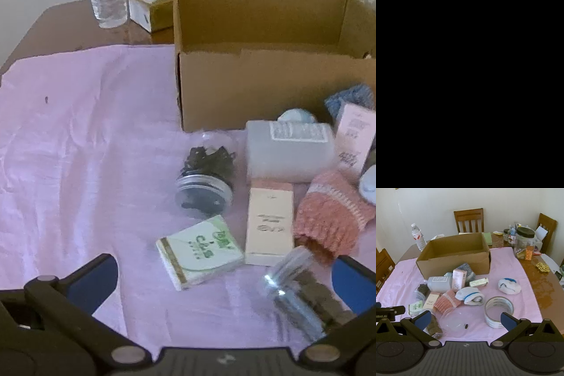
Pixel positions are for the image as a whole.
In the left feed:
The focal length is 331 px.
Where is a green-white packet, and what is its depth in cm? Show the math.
Location: (200, 251)
Edges: (165, 267), (234, 238)
Apparent size = √((234 - 165)² + (267 - 238)²) = 75 px
Actual size ≈ 6.0 cm
Distance from the camera = focal length · actual size / apparent size = 331 · 6.0 / 75 = 26.5 cm
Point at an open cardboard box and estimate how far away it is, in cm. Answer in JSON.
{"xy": [274, 85], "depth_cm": 31.6}
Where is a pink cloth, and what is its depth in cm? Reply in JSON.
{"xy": [61, 156], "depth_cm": 33.0}
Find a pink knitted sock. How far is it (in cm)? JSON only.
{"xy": [331, 214], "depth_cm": 26.2}
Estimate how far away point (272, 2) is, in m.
0.43
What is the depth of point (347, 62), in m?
0.30
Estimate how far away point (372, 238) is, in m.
0.29
